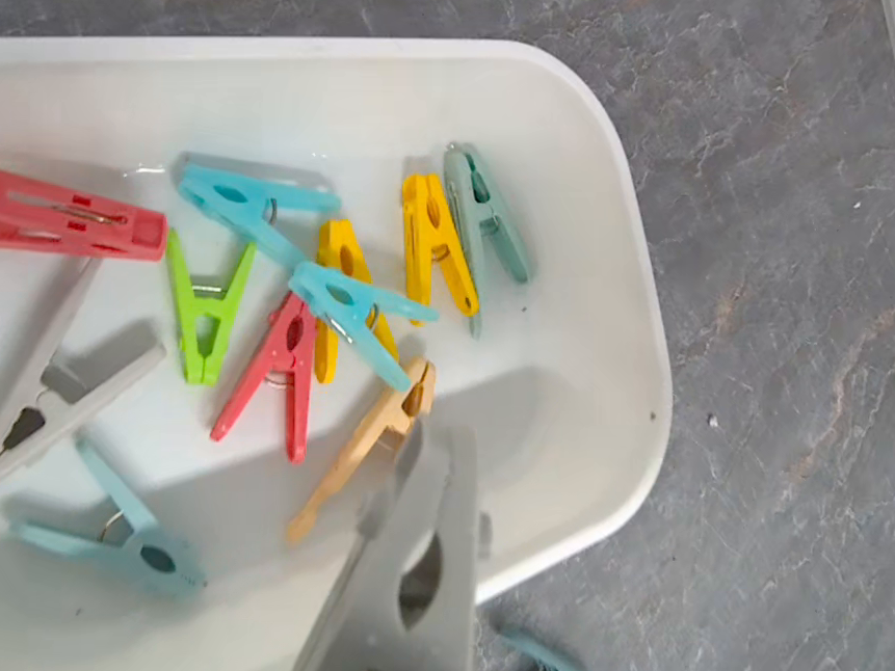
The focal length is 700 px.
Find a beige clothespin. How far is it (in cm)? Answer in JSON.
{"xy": [375, 431], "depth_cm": 25.1}
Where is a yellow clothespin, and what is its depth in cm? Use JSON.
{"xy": [423, 197], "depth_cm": 27.1}
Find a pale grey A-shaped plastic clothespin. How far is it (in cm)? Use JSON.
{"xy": [49, 405], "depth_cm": 20.0}
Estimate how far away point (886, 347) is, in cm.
46.1
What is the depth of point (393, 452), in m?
0.261
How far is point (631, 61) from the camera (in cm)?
36.4
